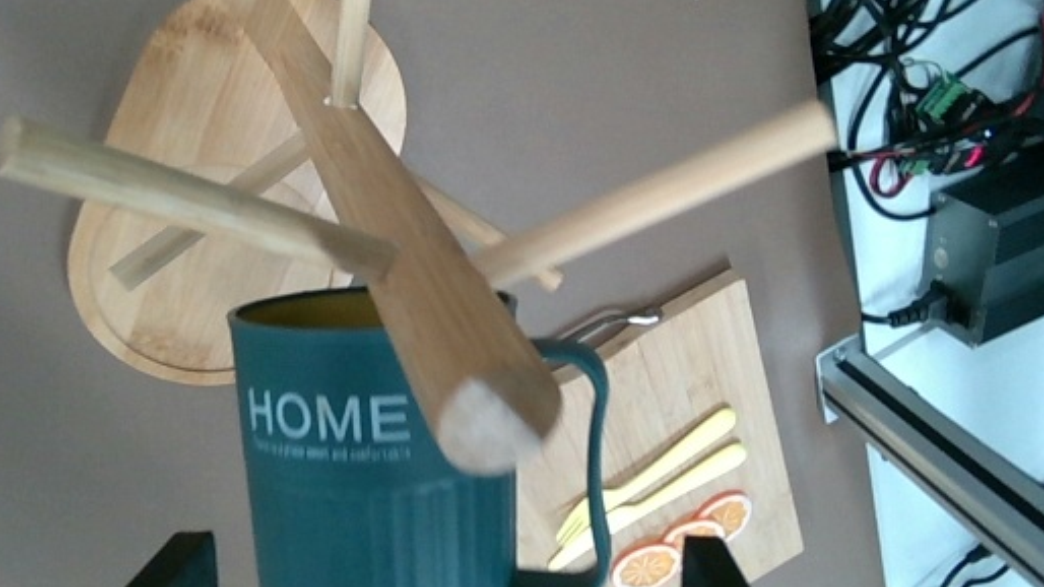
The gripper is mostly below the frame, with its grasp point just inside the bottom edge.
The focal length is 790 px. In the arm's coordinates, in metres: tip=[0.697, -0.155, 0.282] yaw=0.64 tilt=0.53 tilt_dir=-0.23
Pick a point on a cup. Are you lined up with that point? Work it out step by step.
Cup: pixel (390, 577)
Going straight down, the gripper lands at: (404, 473)
Offset right in the picture ≈ -0.008 m
Offset up in the picture ≈ -0.027 m
Picture right, in the arm's axes = (cos(yaw), sin(yaw)) = (cos(0.64), sin(0.64)) = (0.802, 0.597)
Picture up, in the arm's axes = (-sin(yaw), cos(yaw)) = (-0.597, 0.802)
Move = offset right × picture right + offset up × picture up = -0.008 × (0.802, 0.597) + (-0.027) × (-0.597, 0.802) = (0.010, -0.026) m
Target = tip + move = (0.697, -0.155) + (0.010, -0.026) = (0.707, -0.181) m
Length of the move = √(0.010² + (-0.026)²) = 0.028 m
Lined up (within 0.02 m)? 0.028 ≥ 0.02, so no
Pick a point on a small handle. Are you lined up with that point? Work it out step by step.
Small handle: pixel (535, 583)
Going straight down, the gripper lands at: (404, 473)
Offset right in the picture ≈ 0.034 m
Offset up in the picture ≈ -0.050 m
Picture right, in the arm's axes = (cos(yaw), sin(yaw)) = (cos(0.64), sin(0.64)) = (0.802, 0.597)
Picture up, in the arm's axes = (-sin(yaw), cos(yaw)) = (-0.597, 0.802)
Move = offset right × picture right + offset up × picture up = 0.034 × (0.802, 0.597) + (-0.050) × (-0.597, 0.802) = (0.057, -0.020) m
Target = tip + move = (0.697, -0.155) + (0.057, -0.020) = (0.754, -0.175) m
Length of the move = √(0.057² + (-0.020)²) = 0.060 m
Lined up (within 0.02 m)? 0.060 ≥ 0.02, so no
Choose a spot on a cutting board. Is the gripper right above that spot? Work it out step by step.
Cutting board: pixel (683, 366)
Going straight down, the gripper lands at: (404, 473)
Offset right in the picture ≈ 0.247 m
Offset up in the picture ≈ -0.177 m (as if seen from straight overhead; perspective puts the point's pixel above the landing spot)
Picture right, in the arm's axes = (cos(yaw), sin(yaw)) = (cos(0.64), sin(0.64)) = (0.802, 0.597)
Picture up, in the arm's axes = (-sin(yaw), cos(yaw)) = (-0.597, 0.802)
Move = offset right × picture right + offset up × picture up = 0.247 × (0.802, 0.597) + (-0.177) × (-0.597, 0.802) = (0.304, 0.006) m
Target = tip + move = (0.697, -0.155) + (0.304, 0.006) = (1.001, -0.149) m
Length of the move = √(0.304² + 0.006²) = 0.304 m
Lined up (within 0.02 m)? 0.304 ≥ 0.02, so no
